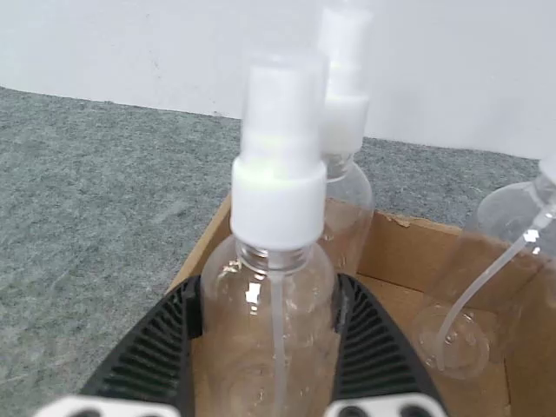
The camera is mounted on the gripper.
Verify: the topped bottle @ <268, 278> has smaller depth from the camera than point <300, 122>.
No
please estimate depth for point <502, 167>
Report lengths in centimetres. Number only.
31.7
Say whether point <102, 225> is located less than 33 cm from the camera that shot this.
Yes
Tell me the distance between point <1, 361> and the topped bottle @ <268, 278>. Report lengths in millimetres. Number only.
166
